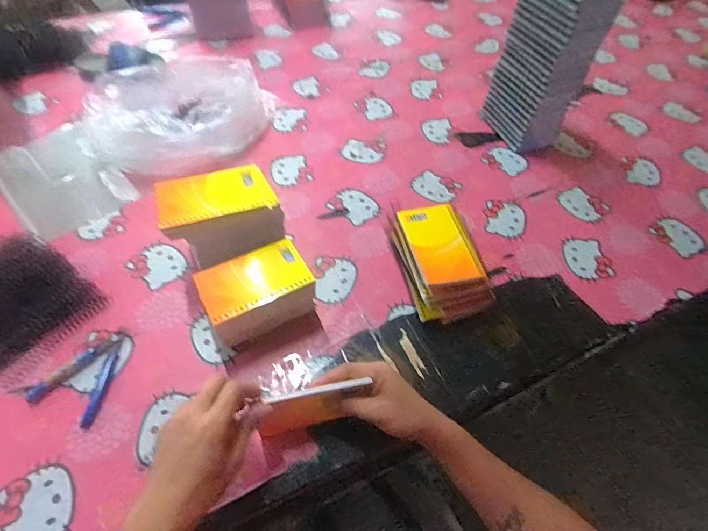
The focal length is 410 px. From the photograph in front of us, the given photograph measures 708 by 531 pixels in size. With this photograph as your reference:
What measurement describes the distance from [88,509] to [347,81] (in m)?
0.903

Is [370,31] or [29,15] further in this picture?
[29,15]

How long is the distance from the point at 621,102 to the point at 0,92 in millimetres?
1439

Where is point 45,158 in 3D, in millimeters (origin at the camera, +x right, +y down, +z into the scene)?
(-570, -197, 753)

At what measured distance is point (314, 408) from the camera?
470 mm

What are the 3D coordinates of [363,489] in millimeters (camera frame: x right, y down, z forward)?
(15, 348, 633)

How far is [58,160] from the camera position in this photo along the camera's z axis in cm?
75.2

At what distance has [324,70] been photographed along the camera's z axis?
972 millimetres

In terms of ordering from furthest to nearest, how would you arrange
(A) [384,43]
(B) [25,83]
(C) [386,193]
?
(A) [384,43] → (B) [25,83] → (C) [386,193]

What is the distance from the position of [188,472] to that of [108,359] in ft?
0.841

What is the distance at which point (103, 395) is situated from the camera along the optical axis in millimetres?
500

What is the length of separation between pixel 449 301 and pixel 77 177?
677 millimetres

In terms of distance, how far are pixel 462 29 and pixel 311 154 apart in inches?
25.98

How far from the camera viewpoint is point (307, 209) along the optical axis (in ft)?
2.302

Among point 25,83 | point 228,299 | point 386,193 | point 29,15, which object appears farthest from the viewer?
point 29,15

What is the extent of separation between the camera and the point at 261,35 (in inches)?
41.91

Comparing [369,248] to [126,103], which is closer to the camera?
[369,248]

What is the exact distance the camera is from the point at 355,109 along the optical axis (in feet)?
2.896

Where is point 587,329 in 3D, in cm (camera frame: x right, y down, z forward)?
(33.9, 9.3, 59.1)

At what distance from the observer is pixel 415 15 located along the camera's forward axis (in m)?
1.164

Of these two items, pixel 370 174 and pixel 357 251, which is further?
pixel 370 174

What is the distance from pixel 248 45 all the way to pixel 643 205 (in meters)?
0.968

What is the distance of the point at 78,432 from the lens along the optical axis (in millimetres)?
474
